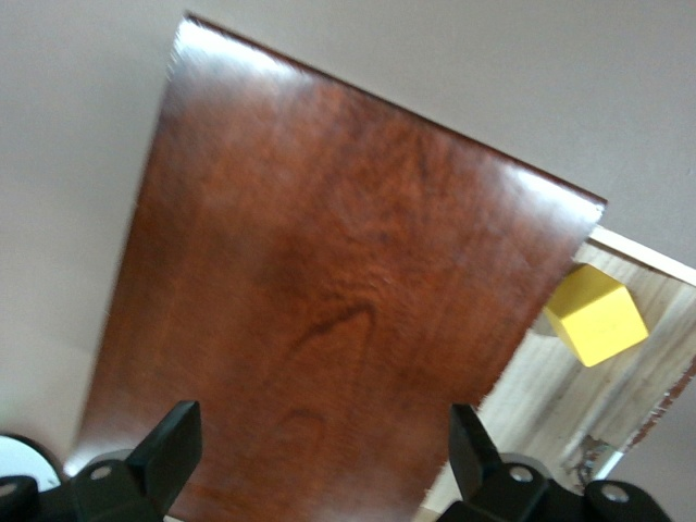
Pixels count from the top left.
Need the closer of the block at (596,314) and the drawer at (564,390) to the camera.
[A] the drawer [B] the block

B

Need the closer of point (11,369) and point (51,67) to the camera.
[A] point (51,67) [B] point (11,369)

A

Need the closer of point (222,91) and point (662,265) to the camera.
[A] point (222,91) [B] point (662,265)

A

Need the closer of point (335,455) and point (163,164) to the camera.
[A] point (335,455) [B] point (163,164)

B

